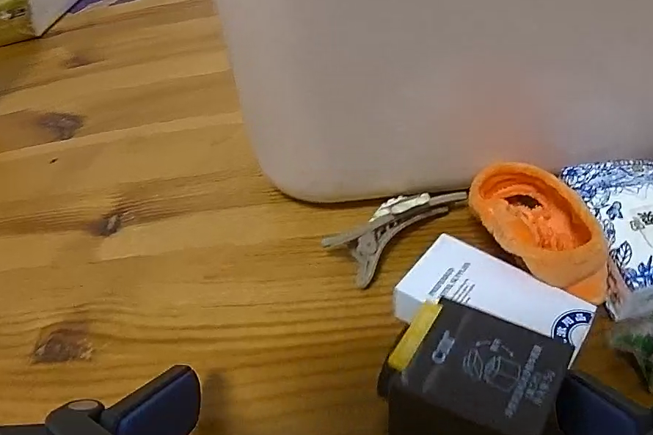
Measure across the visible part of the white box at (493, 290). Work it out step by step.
Actual span ≈ 6.2 cm
Opposite edges: (405, 275), (595, 308)
Span in the image = sqrt((595 - 405)^2 + (308 - 275)^2) = 193 px
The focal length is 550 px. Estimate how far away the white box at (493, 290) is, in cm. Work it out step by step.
Distance = focal length * actual span / span in the image = 550 * 6.2 / 193 = 17.7 cm
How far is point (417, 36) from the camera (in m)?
0.157
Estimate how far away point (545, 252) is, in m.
0.166
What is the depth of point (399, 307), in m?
0.176
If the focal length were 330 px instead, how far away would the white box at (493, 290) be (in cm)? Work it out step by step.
Distance = focal length * actual span / span in the image = 330 * 6.2 / 193 = 10.6 cm
